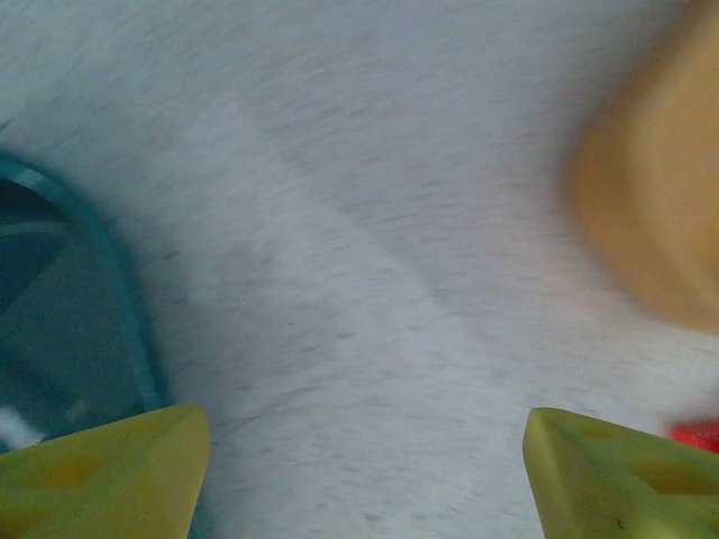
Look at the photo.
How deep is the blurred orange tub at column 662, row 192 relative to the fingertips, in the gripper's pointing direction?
Around 19.4 cm.
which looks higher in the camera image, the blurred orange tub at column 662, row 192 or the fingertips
The blurred orange tub at column 662, row 192.
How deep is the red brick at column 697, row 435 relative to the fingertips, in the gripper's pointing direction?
Around 12.2 cm.
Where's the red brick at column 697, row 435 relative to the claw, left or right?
Right.
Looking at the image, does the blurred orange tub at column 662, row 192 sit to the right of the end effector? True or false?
True.
